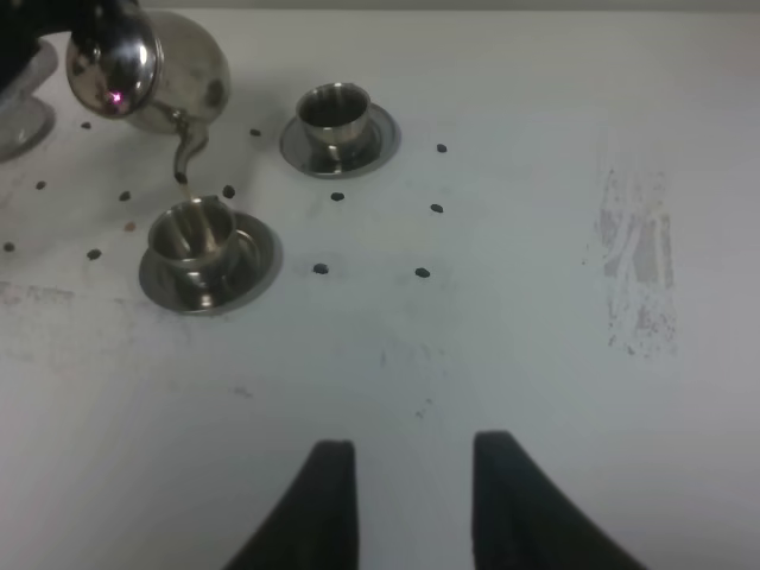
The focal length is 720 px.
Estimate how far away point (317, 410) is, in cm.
41.9
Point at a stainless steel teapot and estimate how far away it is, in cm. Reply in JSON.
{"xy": [151, 70], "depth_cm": 40.2}
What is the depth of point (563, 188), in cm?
52.7
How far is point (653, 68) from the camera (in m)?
0.616
